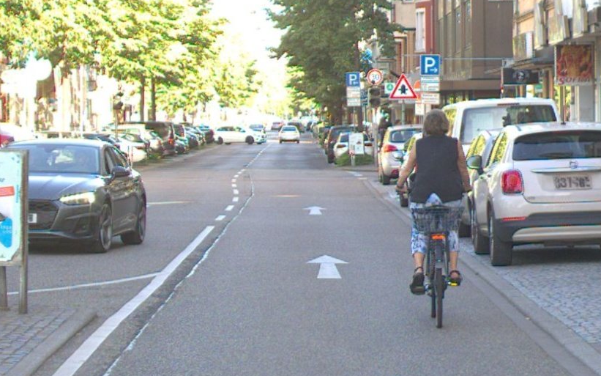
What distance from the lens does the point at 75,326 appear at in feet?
61.5

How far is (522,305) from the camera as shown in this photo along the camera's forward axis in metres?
22.7

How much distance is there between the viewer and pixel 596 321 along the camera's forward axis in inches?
796

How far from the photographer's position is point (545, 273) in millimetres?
26761

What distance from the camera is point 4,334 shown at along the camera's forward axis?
58.7 feet

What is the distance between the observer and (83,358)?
16547 millimetres
